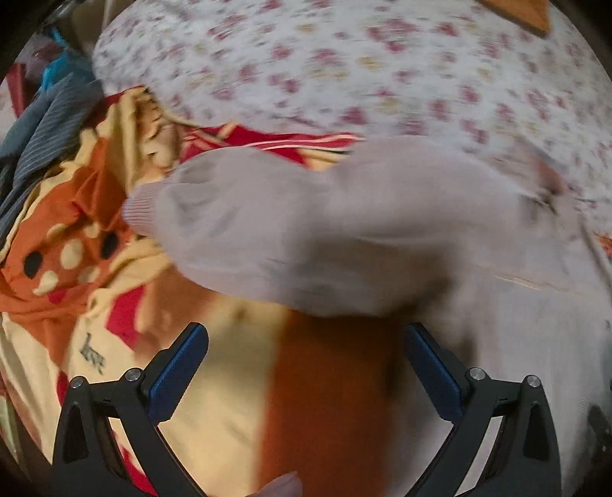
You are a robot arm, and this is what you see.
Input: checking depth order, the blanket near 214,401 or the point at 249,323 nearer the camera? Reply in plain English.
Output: The blanket near 214,401 is the nearer one.
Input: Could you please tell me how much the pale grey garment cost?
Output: I'm sorry, but the photo can't tell me what the garment cost.
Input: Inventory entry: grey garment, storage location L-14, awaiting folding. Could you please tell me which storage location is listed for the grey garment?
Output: The listed storage location is L-14.
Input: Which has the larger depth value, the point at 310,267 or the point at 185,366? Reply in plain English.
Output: The point at 310,267 is further away.
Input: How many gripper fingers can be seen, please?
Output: Two gripper fingers.
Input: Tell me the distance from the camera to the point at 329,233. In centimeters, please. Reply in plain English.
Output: Roughly 16.1 cm.
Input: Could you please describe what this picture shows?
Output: A two-fingered gripper is held over a bed or similar surface with a pale grey garment lying on a colorful orange, cream and red blanket, and a white floral fabric behind them.
